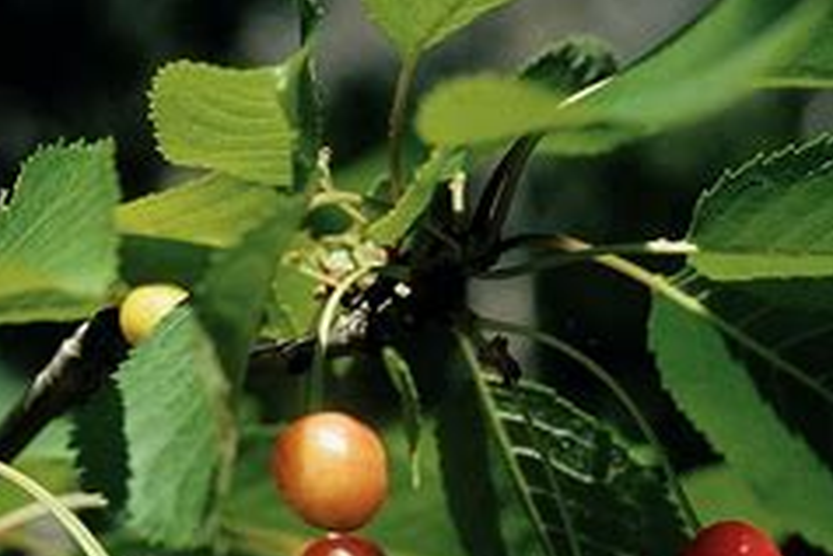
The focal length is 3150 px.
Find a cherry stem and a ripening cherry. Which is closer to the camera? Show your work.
Cherry stem: at (617, 396), depth ≈ 34.1 cm
Ripening cherry: at (330, 470), depth ≈ 27.8 cm
Comparison: 27.8 < 34.1
Answer: ripening cherry
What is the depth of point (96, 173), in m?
0.273
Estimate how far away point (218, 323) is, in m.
0.257
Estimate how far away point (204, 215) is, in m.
0.294
